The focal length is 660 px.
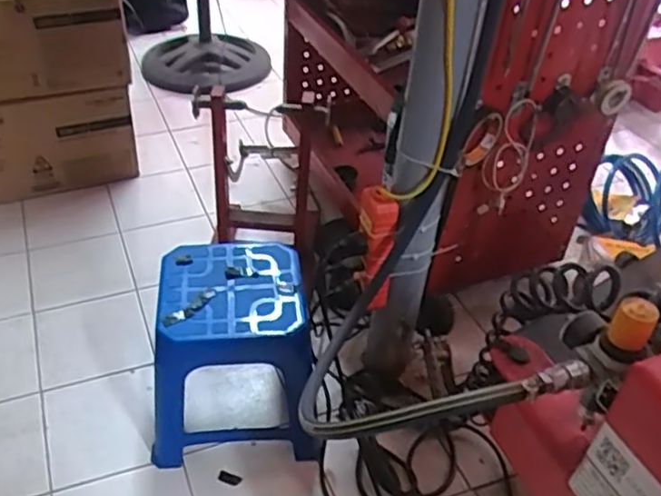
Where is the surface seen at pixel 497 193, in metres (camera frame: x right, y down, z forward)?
(0.285, -0.095, 1.175)

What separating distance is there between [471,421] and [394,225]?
1.269ft

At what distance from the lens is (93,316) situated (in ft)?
4.216

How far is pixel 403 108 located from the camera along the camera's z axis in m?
0.884

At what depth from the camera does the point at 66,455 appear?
1.034 m

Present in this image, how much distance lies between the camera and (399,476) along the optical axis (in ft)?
3.356

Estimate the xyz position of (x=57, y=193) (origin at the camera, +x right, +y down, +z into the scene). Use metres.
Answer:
(-0.685, -0.138, 1.614)

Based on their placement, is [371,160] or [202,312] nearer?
[202,312]

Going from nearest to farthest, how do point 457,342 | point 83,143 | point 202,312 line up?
point 202,312
point 457,342
point 83,143

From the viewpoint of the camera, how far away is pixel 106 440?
1062mm

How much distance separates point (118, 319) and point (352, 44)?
0.762 meters

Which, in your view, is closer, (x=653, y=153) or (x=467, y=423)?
(x=467, y=423)

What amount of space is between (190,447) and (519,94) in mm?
753

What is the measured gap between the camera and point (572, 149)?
3.928 ft

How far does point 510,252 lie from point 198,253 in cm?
63.2

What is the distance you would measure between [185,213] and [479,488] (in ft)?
2.974

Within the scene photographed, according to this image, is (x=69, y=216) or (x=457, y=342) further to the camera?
(x=69, y=216)

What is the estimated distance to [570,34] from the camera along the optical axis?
103.7 centimetres

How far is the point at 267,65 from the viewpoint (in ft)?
7.558

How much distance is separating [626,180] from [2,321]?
144.5cm

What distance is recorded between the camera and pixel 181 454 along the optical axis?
1027 mm

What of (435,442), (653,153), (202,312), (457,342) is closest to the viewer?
(202,312)

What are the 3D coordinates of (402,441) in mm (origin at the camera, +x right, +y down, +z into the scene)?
(113, 308, 1067)
